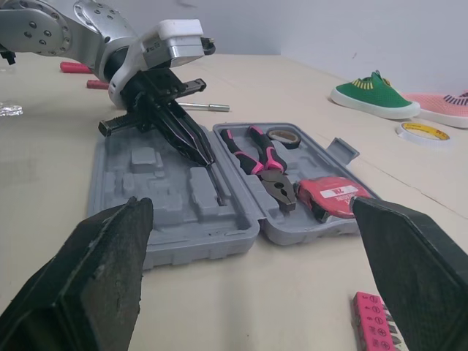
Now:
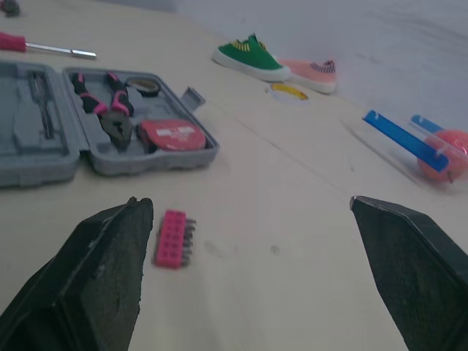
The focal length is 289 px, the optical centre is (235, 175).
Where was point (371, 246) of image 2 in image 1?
on the gripper
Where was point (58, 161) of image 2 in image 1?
[243, 233]
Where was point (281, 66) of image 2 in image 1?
[409, 102]
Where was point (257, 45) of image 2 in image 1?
[381, 82]
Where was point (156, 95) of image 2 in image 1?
[298, 146]
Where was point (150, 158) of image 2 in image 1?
[326, 227]
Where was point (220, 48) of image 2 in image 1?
[338, 88]
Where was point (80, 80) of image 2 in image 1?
[230, 137]
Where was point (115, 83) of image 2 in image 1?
[261, 137]
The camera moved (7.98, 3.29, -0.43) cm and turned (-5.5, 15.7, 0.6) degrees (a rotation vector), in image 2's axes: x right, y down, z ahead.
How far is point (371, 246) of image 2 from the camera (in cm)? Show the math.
In image 1: it moves with the camera, so can't triangulate
Depth ≈ 8.8 cm
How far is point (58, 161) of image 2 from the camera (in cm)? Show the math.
In image 1: (243, 233)
Lens distortion: small
With the camera's turn undone = (243, 233) rotated by (5.5, -15.7, -0.6) degrees = (163, 206)
Disparity in x = 163 − 58 = 105 px
Pixels from centre = 163 − 235 = -72 px
Depth = (focal length × move right − pixels from centre × move ahead) ÷ disparity = (289 × 7.98 − (-72) × (-0.43)) ÷ 105 = (2306.22 − 30.96) ÷ 105 = 2275.26 ÷ 105 = 21.7 cm
